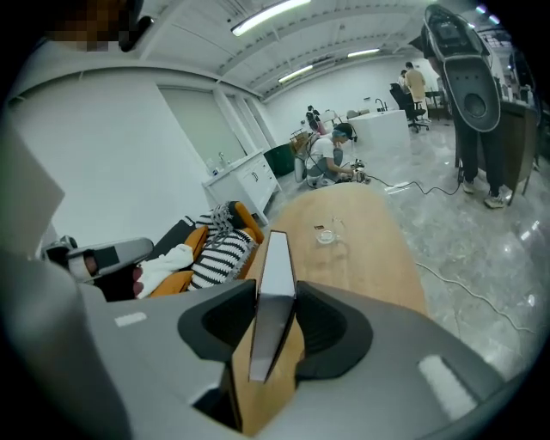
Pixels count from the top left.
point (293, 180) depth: 7.6 feet
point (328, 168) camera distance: 4.7 feet
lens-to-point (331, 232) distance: 1.3 feet
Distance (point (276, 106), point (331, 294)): 17.7 feet
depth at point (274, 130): 13.7 feet
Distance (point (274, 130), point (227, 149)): 9.3 feet
